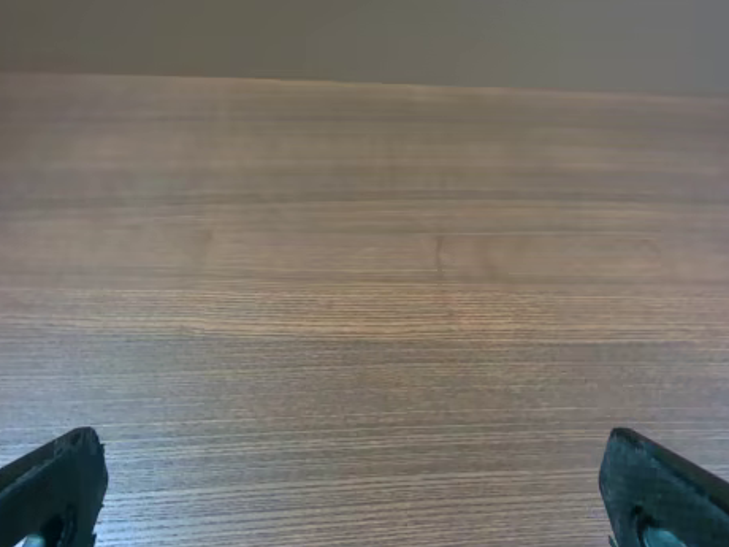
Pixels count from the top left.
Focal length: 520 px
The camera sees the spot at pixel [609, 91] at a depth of 596 mm.
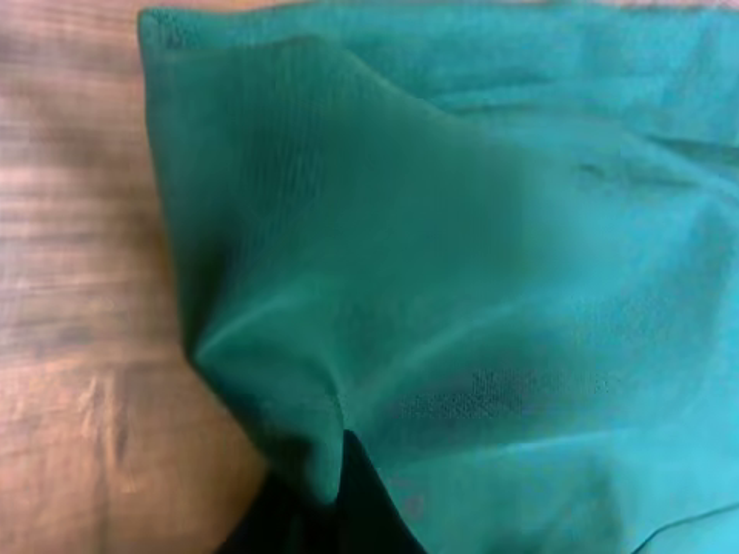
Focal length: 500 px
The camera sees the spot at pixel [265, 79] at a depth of 91 mm.
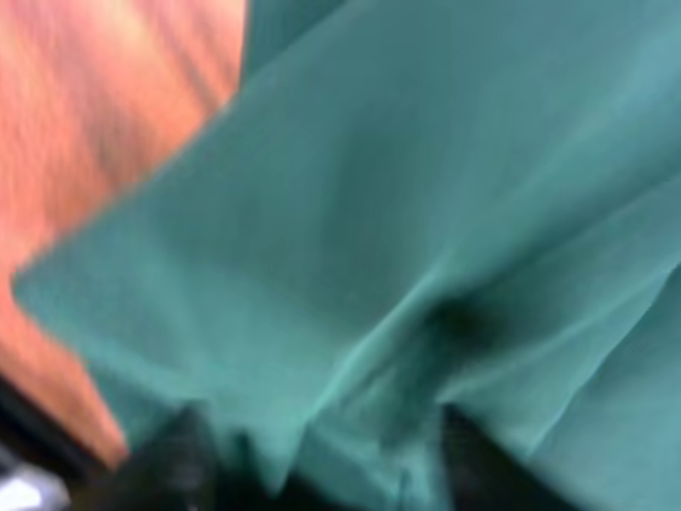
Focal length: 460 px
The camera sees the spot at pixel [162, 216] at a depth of 100 mm.
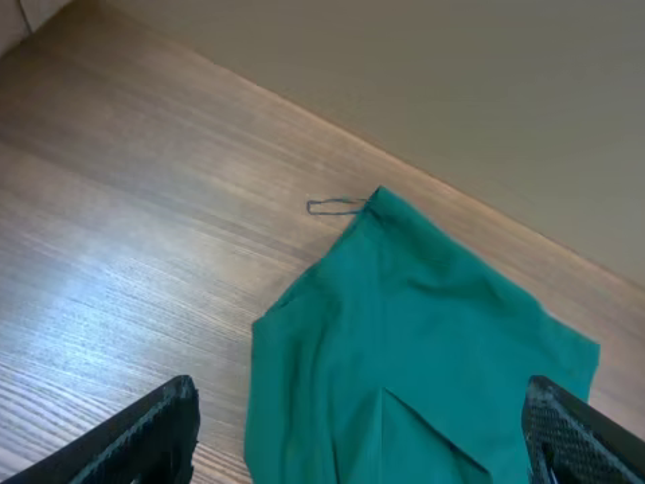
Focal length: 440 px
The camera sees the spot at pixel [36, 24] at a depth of 665 mm.
